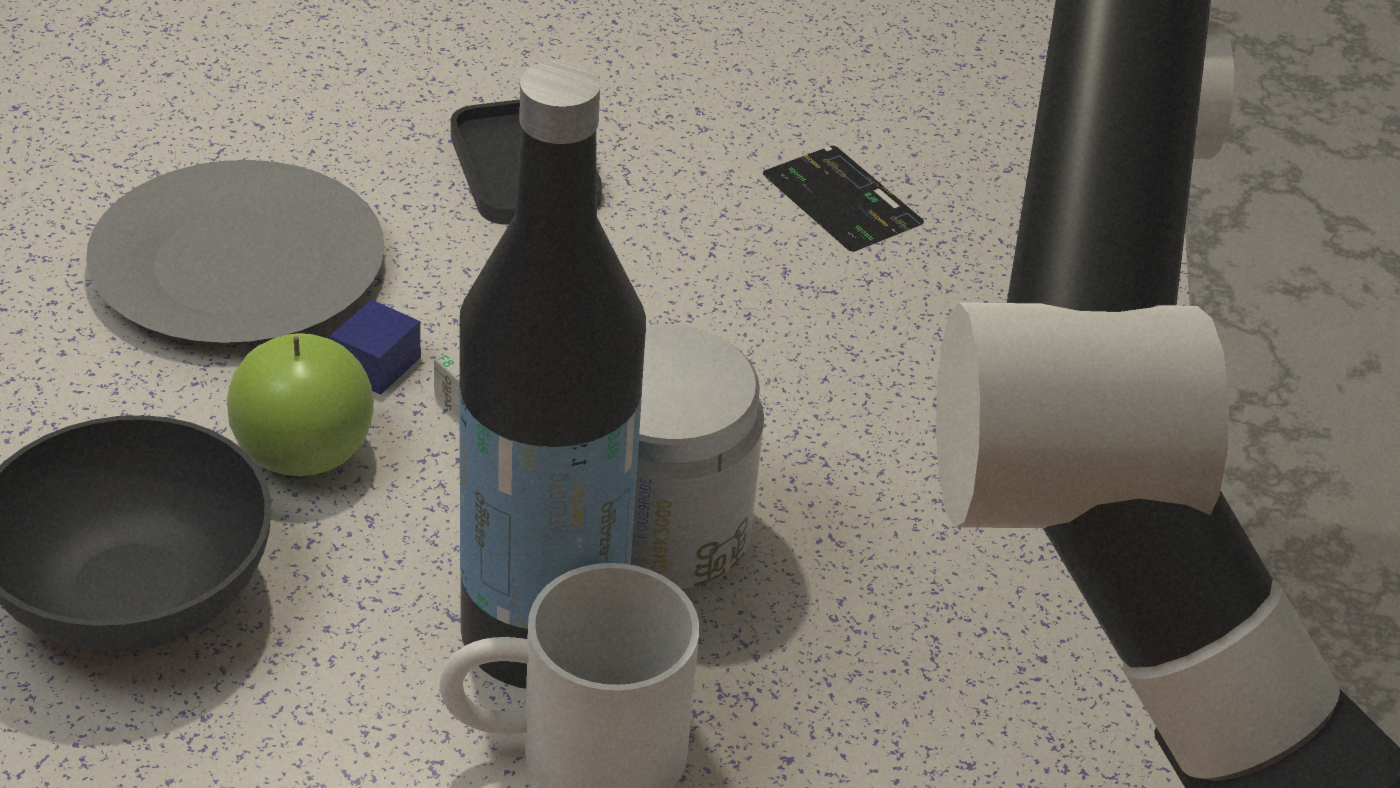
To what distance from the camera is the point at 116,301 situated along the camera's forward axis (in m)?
1.193

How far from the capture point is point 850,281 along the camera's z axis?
4.159ft

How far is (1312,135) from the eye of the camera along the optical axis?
8.452ft

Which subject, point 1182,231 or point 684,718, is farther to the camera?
point 684,718

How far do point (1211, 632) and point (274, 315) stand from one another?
0.670m

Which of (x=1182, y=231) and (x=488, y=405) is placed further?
(x=488, y=405)

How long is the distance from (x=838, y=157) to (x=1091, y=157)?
672 mm

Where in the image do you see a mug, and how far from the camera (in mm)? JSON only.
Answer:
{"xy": [603, 646], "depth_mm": 1017}

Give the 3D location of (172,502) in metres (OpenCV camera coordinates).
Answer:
(-0.249, 0.051, 1.089)

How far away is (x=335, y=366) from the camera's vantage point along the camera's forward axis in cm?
109.7

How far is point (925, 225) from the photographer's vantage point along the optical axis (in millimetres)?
1310

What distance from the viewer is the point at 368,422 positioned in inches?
43.83

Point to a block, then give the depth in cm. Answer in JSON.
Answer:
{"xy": [381, 342], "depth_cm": 116.7}

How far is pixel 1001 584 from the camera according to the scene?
1.103 metres

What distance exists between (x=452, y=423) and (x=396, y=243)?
149mm

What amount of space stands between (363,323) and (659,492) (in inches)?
8.80

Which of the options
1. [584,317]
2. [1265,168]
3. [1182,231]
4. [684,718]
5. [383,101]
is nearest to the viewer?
[1182,231]

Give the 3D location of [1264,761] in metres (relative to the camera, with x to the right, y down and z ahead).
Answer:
(0.159, 0.104, 0.651)

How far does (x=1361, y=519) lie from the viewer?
6.951 ft
